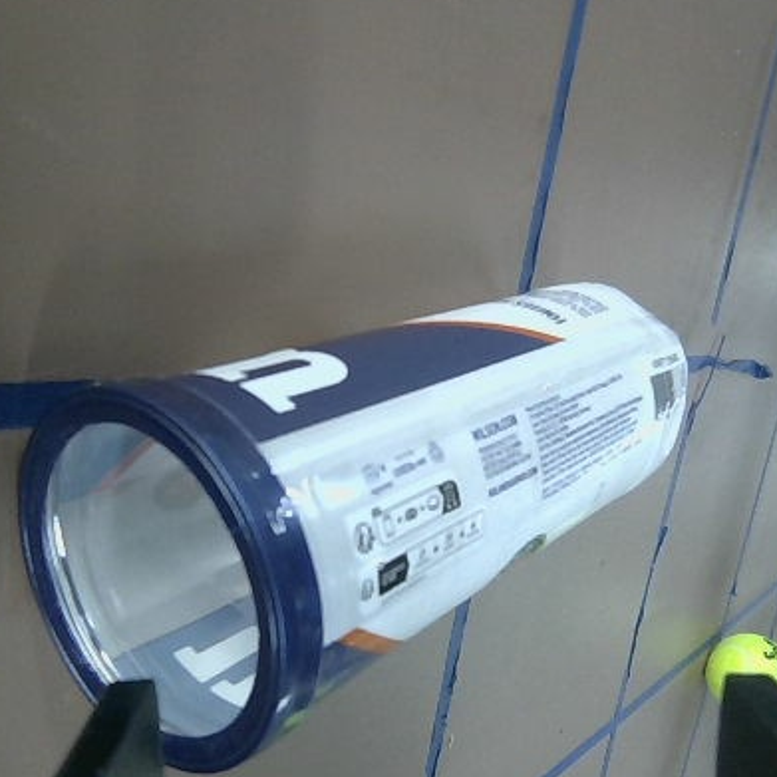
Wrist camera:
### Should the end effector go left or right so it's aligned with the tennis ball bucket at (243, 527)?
I'm going with left.

